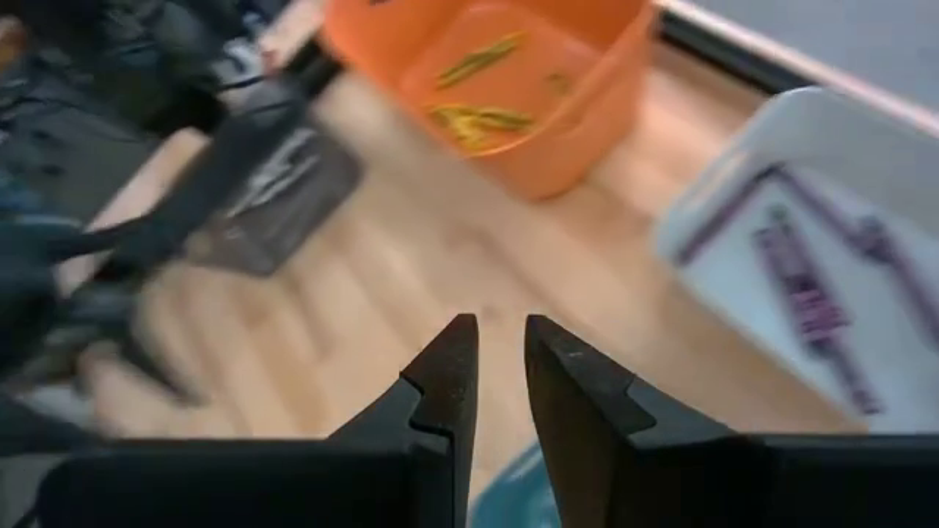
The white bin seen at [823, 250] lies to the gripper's right.
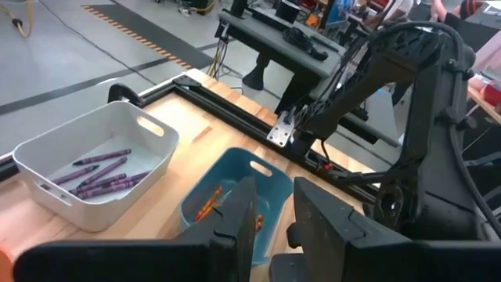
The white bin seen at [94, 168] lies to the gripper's left.
